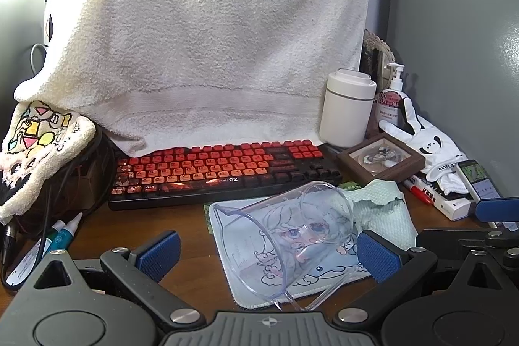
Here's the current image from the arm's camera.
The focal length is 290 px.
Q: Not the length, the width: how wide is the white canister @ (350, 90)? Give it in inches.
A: 3.4
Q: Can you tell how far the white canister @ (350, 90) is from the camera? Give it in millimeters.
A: 460
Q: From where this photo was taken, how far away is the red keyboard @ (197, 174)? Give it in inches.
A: 15.1
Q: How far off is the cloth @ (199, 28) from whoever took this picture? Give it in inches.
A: 15.2
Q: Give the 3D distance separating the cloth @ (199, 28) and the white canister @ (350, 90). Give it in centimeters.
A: 26.6
